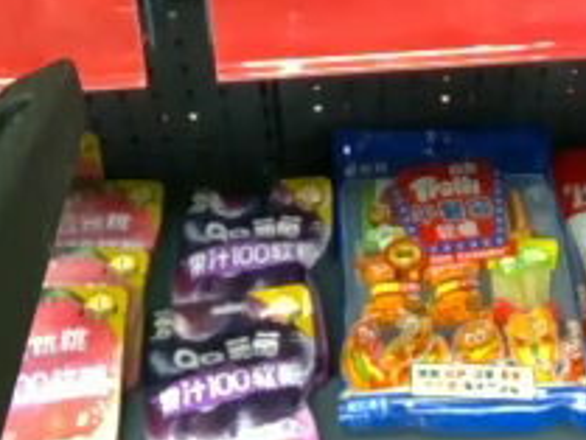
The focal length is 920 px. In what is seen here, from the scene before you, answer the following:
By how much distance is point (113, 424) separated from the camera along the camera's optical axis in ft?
1.900

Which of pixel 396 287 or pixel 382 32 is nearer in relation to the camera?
pixel 382 32

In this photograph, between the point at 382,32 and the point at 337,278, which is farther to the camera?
the point at 337,278

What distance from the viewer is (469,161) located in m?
0.664

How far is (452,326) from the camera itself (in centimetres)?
58.8

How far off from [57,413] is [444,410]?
23.4 cm

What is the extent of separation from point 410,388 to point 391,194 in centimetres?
14.5

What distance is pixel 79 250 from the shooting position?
0.659m

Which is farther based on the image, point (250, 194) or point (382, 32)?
point (250, 194)

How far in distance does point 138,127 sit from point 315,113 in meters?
0.132

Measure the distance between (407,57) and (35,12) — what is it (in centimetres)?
9.9

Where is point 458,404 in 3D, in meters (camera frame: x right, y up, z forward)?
(0.102, -0.112, 0.558)

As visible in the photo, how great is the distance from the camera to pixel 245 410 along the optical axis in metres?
0.580

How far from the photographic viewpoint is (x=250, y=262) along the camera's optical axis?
2.130 feet

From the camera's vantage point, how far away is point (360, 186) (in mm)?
653

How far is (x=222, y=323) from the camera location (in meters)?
0.627

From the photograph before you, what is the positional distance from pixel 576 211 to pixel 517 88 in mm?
103

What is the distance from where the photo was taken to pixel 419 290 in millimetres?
604

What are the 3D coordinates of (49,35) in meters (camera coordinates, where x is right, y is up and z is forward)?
(-0.064, 0.049, 0.247)

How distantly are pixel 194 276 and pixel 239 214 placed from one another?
0.057 m

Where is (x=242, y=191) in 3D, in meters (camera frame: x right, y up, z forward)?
(-0.036, 0.022, 0.719)
